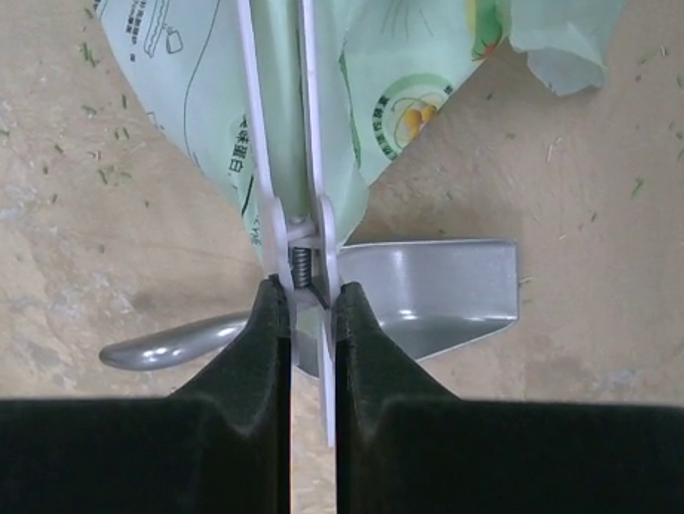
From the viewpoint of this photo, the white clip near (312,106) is 14.5cm away.
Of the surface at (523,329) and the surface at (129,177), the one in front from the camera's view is the surface at (129,177).
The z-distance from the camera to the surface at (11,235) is 32.4cm.
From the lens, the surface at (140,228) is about 32.9cm away.
